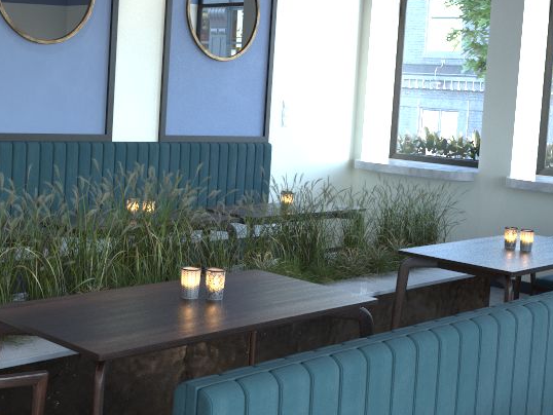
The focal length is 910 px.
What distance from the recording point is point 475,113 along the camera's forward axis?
349 inches

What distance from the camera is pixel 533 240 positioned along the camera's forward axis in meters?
5.89

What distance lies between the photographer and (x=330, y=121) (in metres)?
8.89

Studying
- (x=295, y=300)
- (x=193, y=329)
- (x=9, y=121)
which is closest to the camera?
(x=193, y=329)

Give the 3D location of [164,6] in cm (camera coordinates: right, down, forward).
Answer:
(-89, -160, 715)

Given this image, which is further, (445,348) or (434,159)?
(434,159)

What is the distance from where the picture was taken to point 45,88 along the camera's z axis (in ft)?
21.1

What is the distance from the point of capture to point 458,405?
267cm

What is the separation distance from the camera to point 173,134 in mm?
7393

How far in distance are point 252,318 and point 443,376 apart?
95 centimetres

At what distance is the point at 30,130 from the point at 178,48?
1.53 metres

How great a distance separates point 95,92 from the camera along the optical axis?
6755 millimetres

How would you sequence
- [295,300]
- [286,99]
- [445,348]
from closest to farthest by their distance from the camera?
[445,348] < [295,300] < [286,99]

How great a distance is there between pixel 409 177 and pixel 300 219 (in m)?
3.45

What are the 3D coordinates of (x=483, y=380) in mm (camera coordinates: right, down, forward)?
(610, 510, 2763)

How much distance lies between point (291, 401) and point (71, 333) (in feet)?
3.73

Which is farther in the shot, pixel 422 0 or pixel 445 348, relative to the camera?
pixel 422 0

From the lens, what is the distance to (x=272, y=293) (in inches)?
150

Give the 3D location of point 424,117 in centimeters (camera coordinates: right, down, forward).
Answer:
(148, -91, 924)

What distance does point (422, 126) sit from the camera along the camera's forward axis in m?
9.25

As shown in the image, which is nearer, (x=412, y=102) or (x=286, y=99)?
(x=286, y=99)

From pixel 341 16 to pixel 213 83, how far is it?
1.83 metres

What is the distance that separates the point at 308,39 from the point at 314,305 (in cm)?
524
